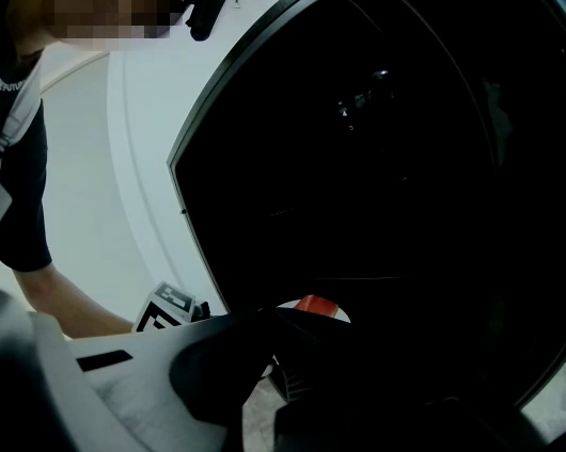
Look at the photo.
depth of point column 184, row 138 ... 19.6 cm
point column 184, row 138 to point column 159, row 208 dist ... 50.1 cm
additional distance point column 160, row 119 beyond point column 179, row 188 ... 29.0 cm
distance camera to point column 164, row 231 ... 55.5 cm
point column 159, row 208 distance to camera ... 54.8 cm
